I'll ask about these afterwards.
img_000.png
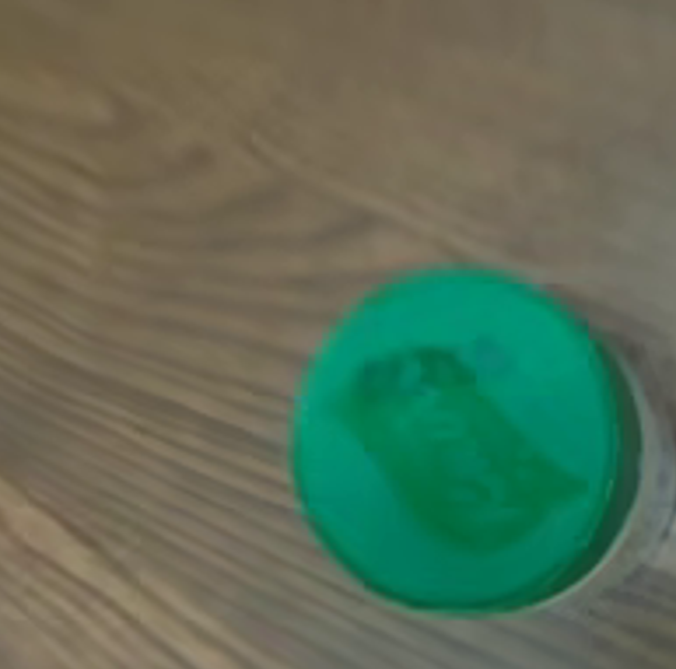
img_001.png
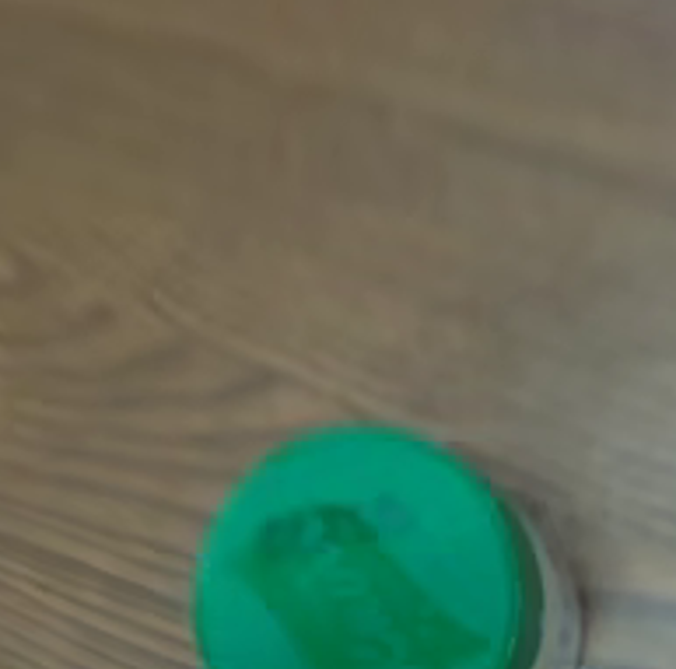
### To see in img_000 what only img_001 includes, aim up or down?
up

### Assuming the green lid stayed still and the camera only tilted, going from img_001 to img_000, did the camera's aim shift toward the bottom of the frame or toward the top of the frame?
toward the bottom of the frame

